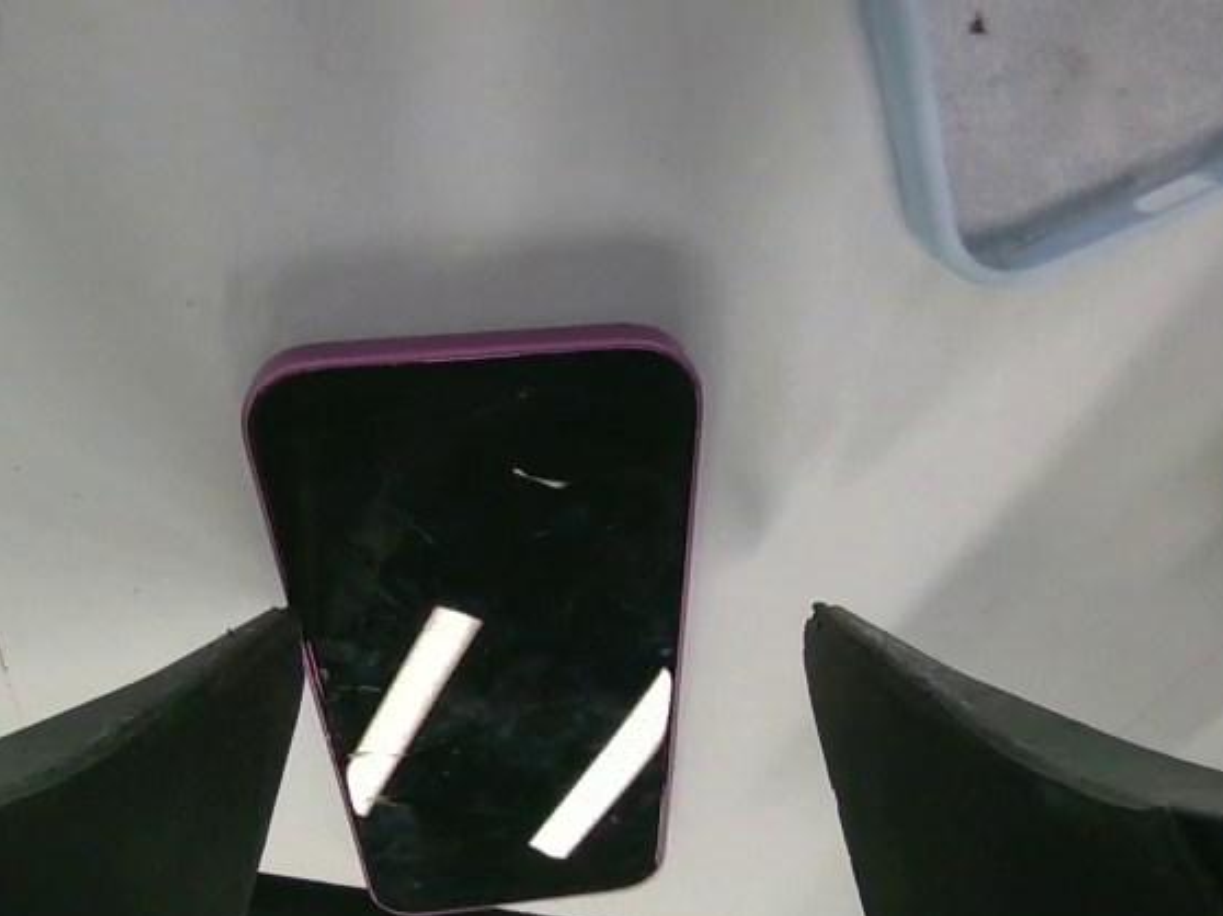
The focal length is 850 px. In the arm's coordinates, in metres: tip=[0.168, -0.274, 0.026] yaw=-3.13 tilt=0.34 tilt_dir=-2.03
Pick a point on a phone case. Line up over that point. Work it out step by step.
Phone case: at (1081, 121)
Where the gripper would land: (542, 605)
Error right in the image ~ 0.083 m
Error up in the image ~ 0.077 m
Image right, in the arm's axes = (cos(yaw), sin(yaw)) = (cos(-3.13), sin(-3.13)) = (-1.000, -0.012)
Image up, in the arm's axes = (-sin(yaw), cos(yaw)) = (0.012, -1.000)
Move = error right * image right + error up * image up = 0.083 * (-1.000, -0.012) + 0.077 * (0.012, -1.000) = (-0.082, -0.078) m
Goal = tip + move = (0.168, -0.274) + (-0.082, -0.078) = (0.086, -0.352) m
Length of the move = sqrt((-0.082)**2 + (-0.078)**2) = 0.113 m
Lined up already (within 0.02 m)? 0.113 >= 0.02, so no
